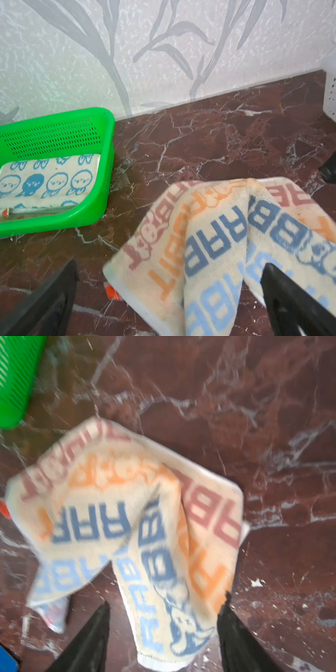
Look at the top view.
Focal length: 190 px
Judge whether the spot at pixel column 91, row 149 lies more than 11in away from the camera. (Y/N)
Y.

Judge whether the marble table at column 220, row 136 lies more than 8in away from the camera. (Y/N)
Y.

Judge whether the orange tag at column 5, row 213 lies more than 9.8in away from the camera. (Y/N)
Y.

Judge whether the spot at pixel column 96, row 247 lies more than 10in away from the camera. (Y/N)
Y.

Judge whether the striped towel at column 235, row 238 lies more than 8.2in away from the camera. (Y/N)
Y.

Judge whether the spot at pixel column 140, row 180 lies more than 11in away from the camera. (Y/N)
Y.

